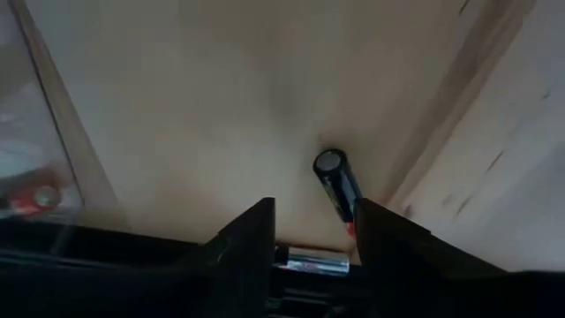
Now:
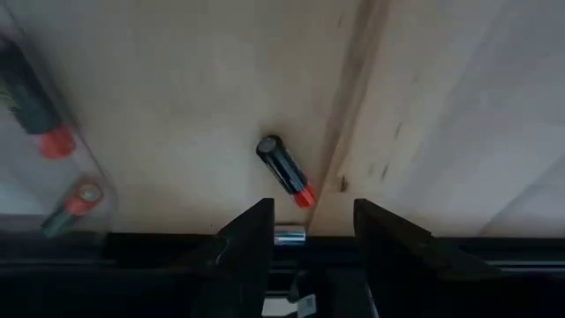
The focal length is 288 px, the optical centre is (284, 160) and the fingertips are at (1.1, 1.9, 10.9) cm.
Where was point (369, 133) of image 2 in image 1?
[457, 158]
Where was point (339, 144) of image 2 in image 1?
[415, 167]
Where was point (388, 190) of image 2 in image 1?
[461, 225]
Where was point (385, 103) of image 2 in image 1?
[490, 123]
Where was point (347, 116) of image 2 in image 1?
[436, 133]
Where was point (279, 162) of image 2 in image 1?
[340, 186]
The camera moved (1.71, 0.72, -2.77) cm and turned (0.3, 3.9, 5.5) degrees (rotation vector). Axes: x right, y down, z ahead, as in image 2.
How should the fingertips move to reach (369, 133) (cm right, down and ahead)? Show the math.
In image 1: (457, 158)
Lens distortion: small
Corrected for the turn = (457, 158) rotated by (-0.3, -3.9, -5.5) degrees = (430, 145)
Shift in x = 430 - 369 = 61 px
Pixels from centre = 430 - 284 = 146 px
Depth = (focal length * move right - pixels from centre * move ahead) / shift = (288 * 1.71 - 146 * (-2.77)) / 61 = (492.48 - (-404.42)) / 61 = 896.9 / 61 = 14.7 cm
Right of the camera = (x - centre x) * depth / focal length = (369 - 284) * 14.7 / 288 = 4.3 cm
Down from the camera = (y - centre y) * depth / focal length = (133 - 160) * 14.7 / 288 = -1.4 cm
Offset = (right, down, depth) - fingertips = (4.3, -1.4, 14.7) - (1.1, 1.9, 10.9) = (3.2, -3.3, 3.8) cm
Between the fingers? no
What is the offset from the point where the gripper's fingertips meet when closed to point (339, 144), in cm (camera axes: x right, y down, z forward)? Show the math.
In image 1: (415, 167)
Lens distortion: small
Corrected for the turn = (415, 167) rotated by (-0.3, -3.9, -5.5) degrees = (392, 157)
Shift in x = 392 - 339 = 53 px
Pixels from centre = 392 - 284 = 108 px
Depth = (focal length * move right - pixels from centre * move ahead) / shift = (288 * 1.71 - 108 * (-2.77)) / 53 = (492.48 - (-299.16)) / 53 = 791.64 / 53 = 14.9 cm
Right of the camera = (x - centre x) * depth / focal length = (339 - 284) * 14.9 / 288 = 2.8 cm
Down from the camera = (y - centre y) * depth / focal length = (144 - 160) * 14.9 / 288 = -0.8 cm
Offset = (right, down, depth) - fingertips = (2.8, -0.8, 14.9) - (1.1, 1.9, 10.9) = (1.7, -2.7, 4.0) cm
Between the fingers? no
